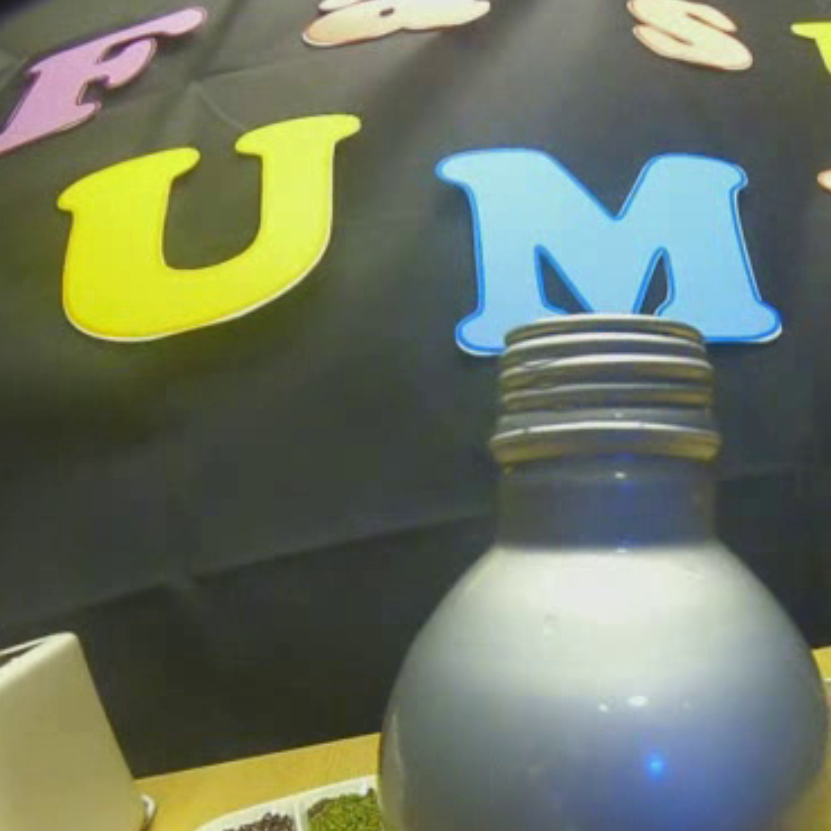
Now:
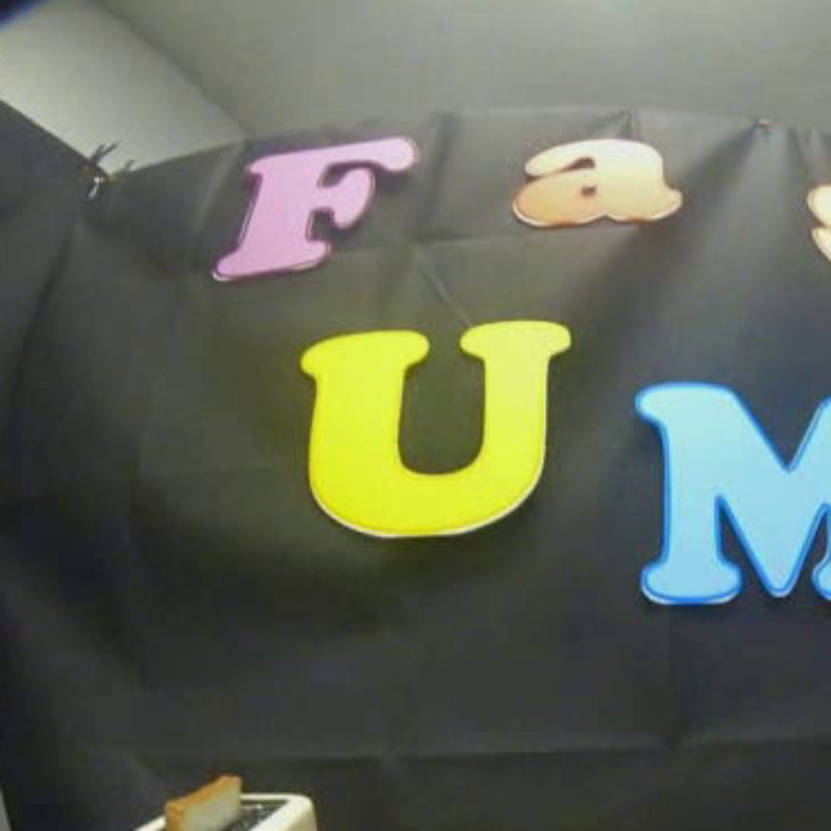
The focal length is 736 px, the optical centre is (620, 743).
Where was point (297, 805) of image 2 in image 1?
[54, 643]
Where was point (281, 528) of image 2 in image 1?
[34, 363]
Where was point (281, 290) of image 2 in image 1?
[45, 152]
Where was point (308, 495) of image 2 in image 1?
[62, 319]
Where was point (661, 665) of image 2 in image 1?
[486, 422]
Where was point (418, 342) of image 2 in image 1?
[188, 155]
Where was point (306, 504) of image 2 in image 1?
[60, 329]
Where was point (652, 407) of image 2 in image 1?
[455, 171]
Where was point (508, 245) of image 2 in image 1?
[294, 66]
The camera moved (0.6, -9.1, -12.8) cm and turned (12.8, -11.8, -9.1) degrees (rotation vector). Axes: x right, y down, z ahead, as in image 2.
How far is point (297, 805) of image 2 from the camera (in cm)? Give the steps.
Same point in image 1: (54, 643)
Lens distortion: too large to triangulate
Estimated depth ≈ 56.5 cm
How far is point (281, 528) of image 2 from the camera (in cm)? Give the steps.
Same point in image 1: (34, 363)
Lens distortion: too large to triangulate
Estimated depth ≈ 72.3 cm
